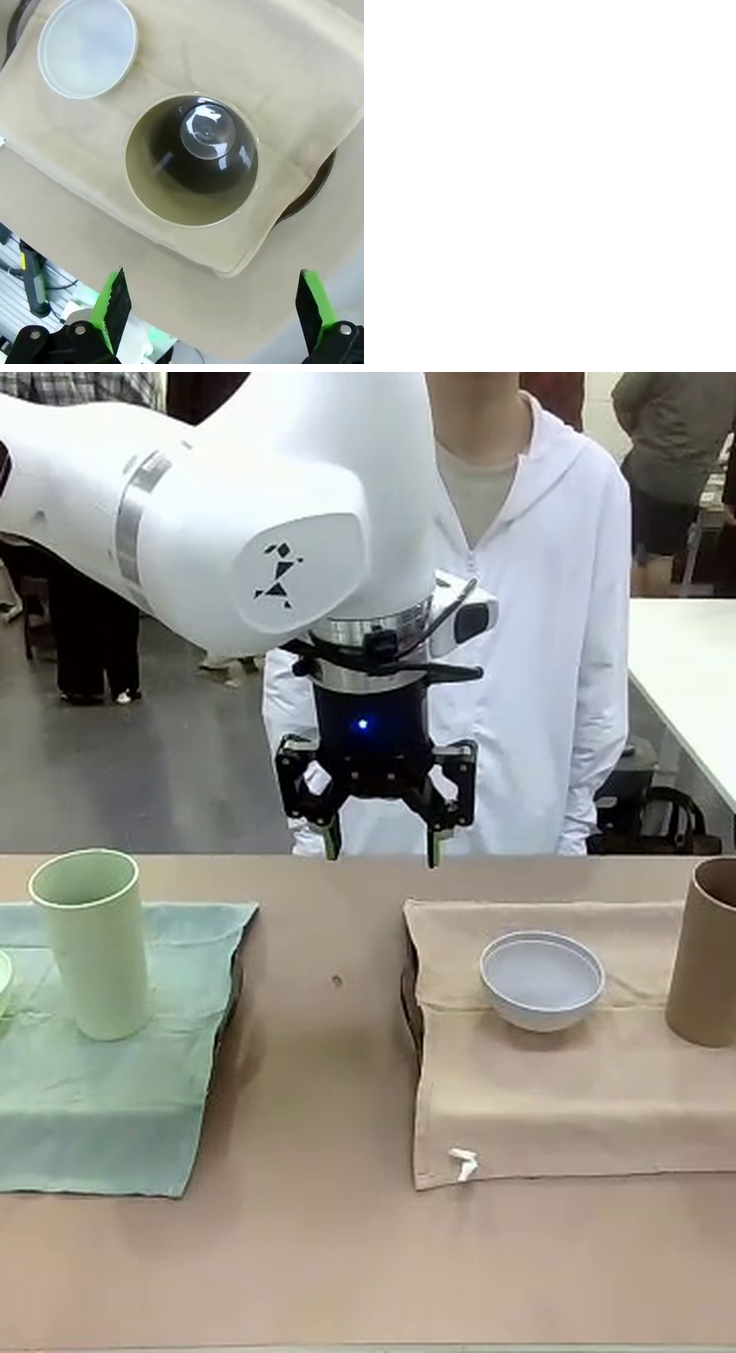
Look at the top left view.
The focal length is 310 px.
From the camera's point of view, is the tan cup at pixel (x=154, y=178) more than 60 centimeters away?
No.
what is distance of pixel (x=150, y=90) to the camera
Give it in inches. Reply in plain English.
In camera coordinates, pixel (x=150, y=90) has a depth of 12.9 inches.
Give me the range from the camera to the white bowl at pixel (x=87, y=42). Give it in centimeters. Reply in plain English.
The white bowl at pixel (x=87, y=42) is at a depth of 31.5 centimeters.
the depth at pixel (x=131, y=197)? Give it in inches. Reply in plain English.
From the lens, pixel (x=131, y=197) is about 14.3 inches away.
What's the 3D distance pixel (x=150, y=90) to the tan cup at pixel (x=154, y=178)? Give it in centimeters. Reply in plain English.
The tan cup at pixel (x=154, y=178) lies at a distance from pixel (x=150, y=90) of about 13.2 centimeters.
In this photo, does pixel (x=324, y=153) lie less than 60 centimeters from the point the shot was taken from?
Yes.
